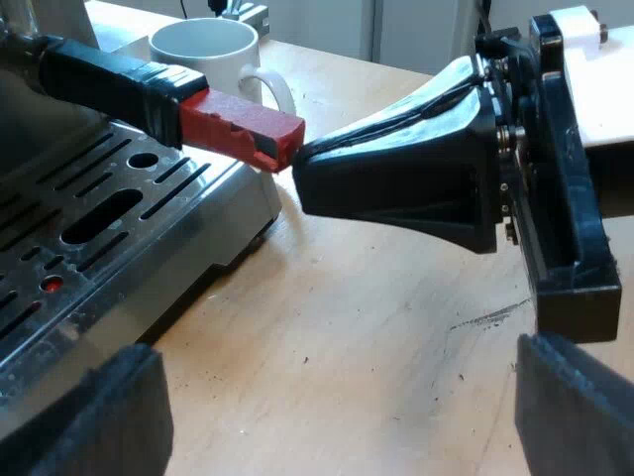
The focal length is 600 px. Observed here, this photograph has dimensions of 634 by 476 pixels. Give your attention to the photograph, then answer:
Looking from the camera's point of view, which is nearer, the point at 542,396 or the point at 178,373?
the point at 542,396

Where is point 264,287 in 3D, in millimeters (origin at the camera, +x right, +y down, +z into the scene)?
(-39, 22, 382)

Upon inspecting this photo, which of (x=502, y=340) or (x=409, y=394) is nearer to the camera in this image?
(x=409, y=394)

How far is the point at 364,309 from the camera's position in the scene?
36.8 centimetres

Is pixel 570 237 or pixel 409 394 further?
pixel 409 394

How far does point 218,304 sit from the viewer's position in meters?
0.369

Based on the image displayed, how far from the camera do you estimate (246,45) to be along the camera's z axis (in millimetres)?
469

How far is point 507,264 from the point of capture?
1.322 feet

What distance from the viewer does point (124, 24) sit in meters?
0.732

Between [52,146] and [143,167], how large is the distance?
2.37 inches

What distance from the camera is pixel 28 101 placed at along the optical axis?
1.221 ft

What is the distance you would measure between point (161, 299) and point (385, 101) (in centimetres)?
34.4

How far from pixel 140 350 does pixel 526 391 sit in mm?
73

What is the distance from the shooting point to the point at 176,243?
33.4cm

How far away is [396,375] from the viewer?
330 mm

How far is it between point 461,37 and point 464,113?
1.088 metres

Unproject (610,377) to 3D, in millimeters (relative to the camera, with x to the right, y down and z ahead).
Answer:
(45, 20, 96)

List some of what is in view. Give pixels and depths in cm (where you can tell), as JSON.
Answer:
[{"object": "bare table", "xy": [376, 327], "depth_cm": 35.7}, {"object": "white mug", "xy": [203, 50]}]
